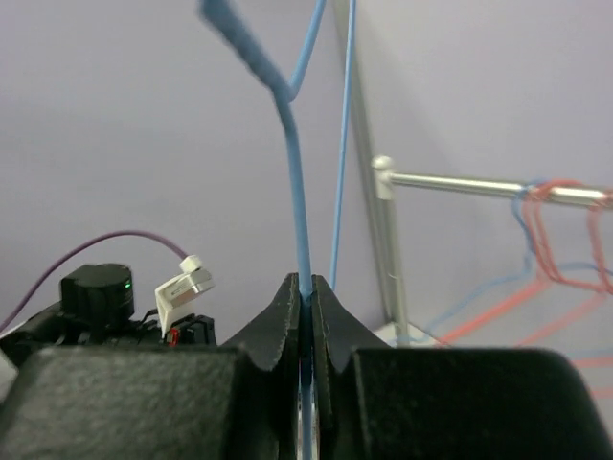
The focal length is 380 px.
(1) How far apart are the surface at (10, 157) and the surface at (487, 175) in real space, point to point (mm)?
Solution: Approximately 865 mm.
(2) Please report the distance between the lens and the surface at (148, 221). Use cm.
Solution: Approximately 78.7 cm.
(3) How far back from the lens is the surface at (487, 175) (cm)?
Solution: Approximately 69.6 cm.
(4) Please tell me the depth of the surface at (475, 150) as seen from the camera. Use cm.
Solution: Approximately 70.0 cm.
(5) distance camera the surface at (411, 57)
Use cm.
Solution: Approximately 76.2 cm.
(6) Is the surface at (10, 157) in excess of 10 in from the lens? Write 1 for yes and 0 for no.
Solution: 1
